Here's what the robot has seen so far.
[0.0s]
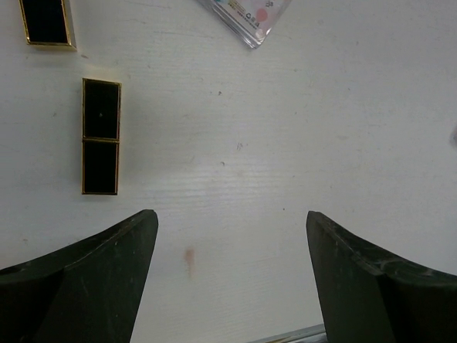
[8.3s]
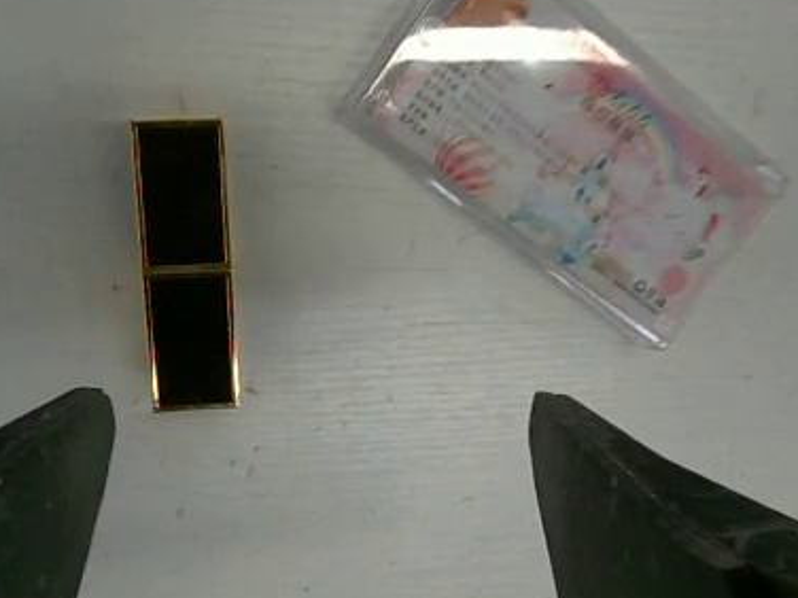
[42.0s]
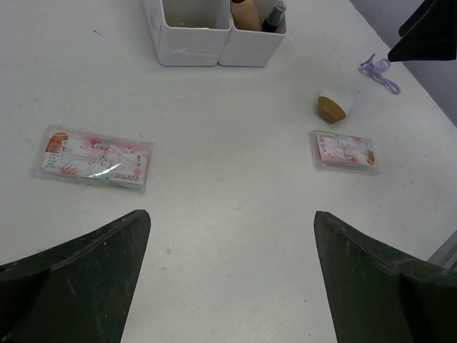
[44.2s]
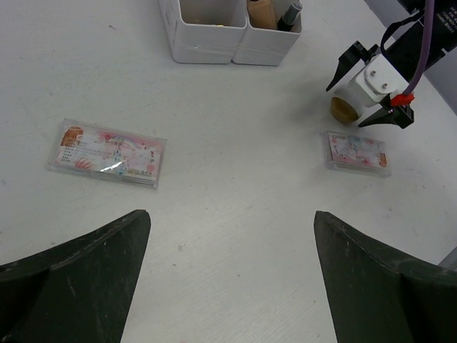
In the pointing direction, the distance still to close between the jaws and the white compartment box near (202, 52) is 341 mm.
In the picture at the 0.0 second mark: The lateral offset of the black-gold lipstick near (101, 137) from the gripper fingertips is 85 mm left.
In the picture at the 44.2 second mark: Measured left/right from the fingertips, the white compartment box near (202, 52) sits 53 mm left.
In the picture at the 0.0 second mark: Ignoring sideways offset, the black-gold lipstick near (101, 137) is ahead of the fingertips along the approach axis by 63 mm.
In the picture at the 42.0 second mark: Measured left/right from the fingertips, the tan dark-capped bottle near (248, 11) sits 13 mm right.
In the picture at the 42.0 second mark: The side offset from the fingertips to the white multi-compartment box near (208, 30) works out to 41 mm left.
